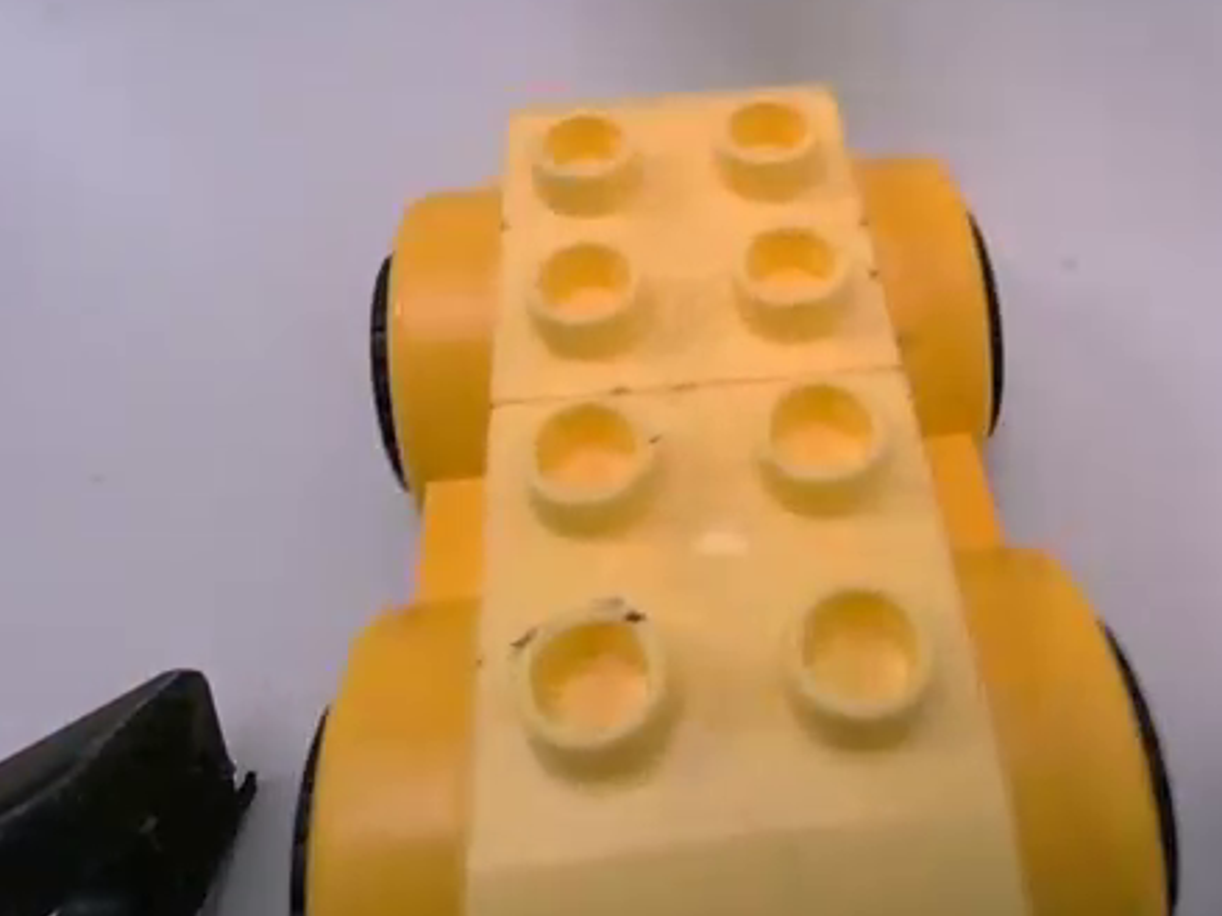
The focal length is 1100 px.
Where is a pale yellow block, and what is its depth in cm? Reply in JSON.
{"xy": [758, 850], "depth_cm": 6.4}
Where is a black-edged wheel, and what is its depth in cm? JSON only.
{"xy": [379, 288], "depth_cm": 11.1}
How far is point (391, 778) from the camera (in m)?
0.07
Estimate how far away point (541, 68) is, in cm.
17.7
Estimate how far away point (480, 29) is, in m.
0.18
